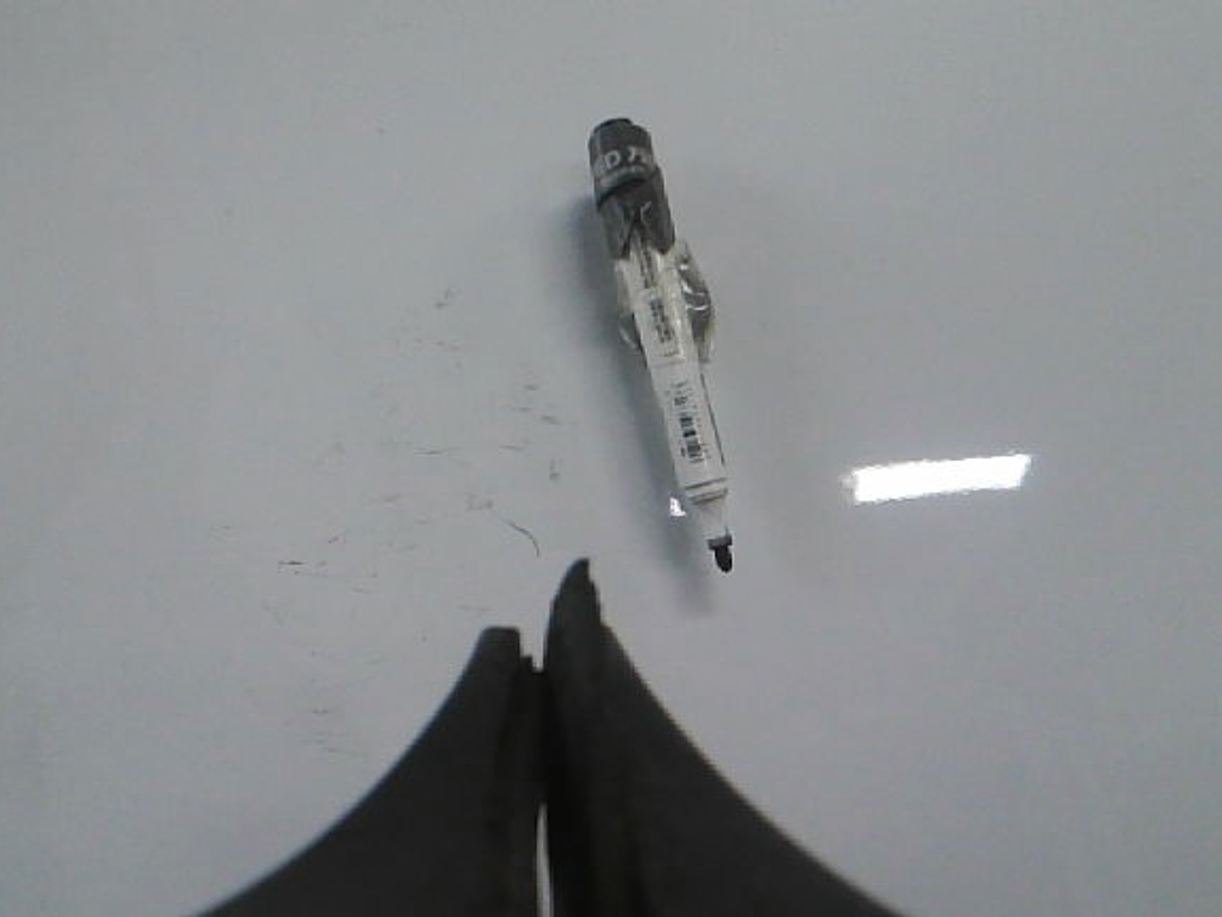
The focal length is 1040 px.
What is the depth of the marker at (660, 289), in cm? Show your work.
Actual size ~ 13.6 cm
Endpoints: (624, 120), (720, 569)
Apparent size = sqrt((720 - 624)**2 + (569 - 120)**2) = 459 px
Distance from the camera = focal length * actual size / apparent size = 1040 * 13.6 / 459 = 30.8 cm
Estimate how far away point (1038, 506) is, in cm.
32.1
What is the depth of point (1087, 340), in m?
0.326
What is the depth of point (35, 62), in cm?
35.8
